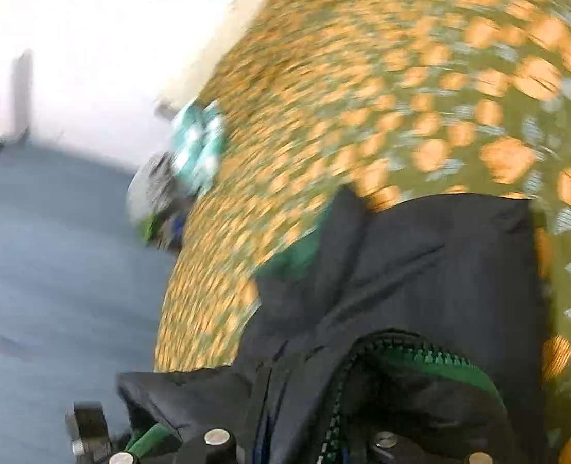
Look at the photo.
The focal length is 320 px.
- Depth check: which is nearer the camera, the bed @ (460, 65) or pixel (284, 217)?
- It looks like the bed @ (460, 65) is nearer.
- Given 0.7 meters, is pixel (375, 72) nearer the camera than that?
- yep
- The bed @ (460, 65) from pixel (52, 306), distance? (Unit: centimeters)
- Looks like 226.8 centimeters.
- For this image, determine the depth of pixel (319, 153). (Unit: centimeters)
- Its depth is about 56.6 centimeters.
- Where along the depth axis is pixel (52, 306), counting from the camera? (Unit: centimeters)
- It's about 164.2 centimeters away.
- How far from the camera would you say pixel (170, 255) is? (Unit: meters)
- About 2.166 meters.
